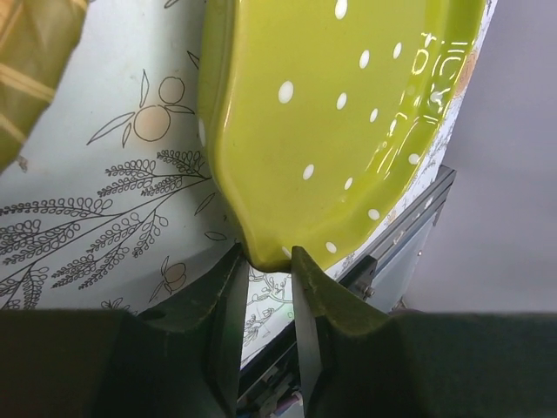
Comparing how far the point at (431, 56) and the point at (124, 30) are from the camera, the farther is the point at (431, 56).
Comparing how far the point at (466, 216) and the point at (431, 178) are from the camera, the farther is the point at (466, 216).
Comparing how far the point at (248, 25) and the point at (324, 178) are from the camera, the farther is the point at (324, 178).
